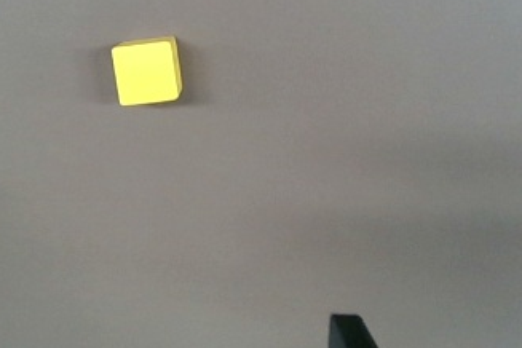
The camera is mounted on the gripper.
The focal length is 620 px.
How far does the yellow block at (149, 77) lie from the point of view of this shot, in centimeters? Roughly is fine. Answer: The yellow block at (149, 77) sits about 51 cm away.
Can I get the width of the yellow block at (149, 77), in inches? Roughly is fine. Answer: My estimate is 2 in.
